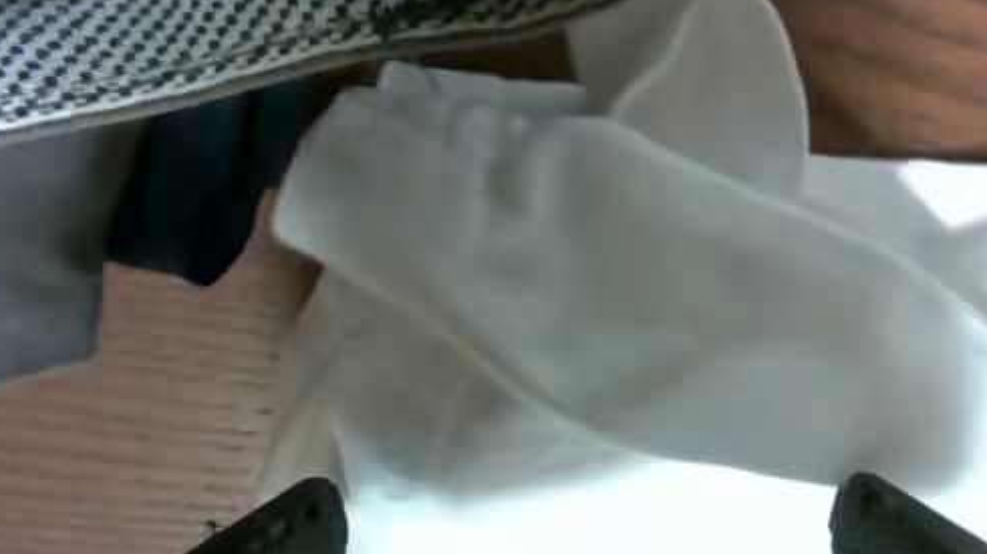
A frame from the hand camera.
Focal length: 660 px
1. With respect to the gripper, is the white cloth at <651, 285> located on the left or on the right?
Right, that's it.
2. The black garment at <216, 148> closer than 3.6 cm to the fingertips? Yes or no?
no
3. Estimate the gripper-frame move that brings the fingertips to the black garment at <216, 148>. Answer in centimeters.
Move the gripper 4.7 cm left, 5.1 cm up and 1.1 cm forward.
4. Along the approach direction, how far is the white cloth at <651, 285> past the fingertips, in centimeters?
Looks like 4.1 cm.
